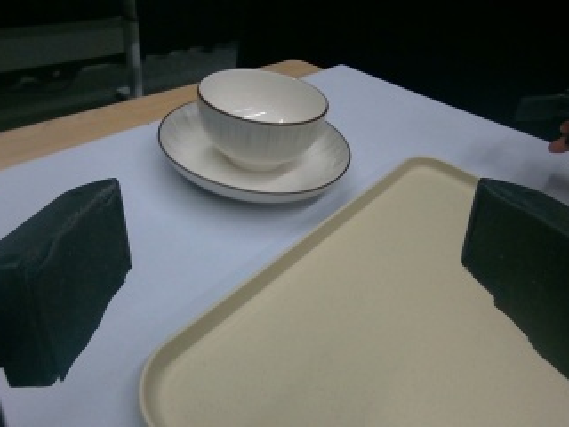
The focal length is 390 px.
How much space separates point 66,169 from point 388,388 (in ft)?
1.008

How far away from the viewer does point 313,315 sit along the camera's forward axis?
0.822 feet

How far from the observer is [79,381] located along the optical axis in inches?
7.67

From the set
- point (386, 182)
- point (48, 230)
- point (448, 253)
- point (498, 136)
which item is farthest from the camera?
point (498, 136)

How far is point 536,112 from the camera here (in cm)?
41.2

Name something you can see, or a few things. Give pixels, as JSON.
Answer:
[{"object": "bowl", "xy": [262, 112]}]

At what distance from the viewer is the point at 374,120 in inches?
20.40

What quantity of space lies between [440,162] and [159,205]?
0.968ft

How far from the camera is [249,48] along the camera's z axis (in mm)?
1469

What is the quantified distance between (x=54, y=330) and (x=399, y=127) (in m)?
0.506

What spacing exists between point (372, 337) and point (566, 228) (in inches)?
7.47

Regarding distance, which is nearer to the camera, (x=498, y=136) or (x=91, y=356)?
(x=91, y=356)

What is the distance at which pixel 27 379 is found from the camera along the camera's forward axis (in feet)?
0.198

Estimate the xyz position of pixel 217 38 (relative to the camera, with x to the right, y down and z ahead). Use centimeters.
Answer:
(-42.0, -109.8, 239.7)

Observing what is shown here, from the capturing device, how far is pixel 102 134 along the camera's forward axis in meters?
0.423

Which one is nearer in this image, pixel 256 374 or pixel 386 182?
pixel 256 374

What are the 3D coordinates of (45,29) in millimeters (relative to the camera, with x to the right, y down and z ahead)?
(-905, -696, 1412)

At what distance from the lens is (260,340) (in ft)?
0.754
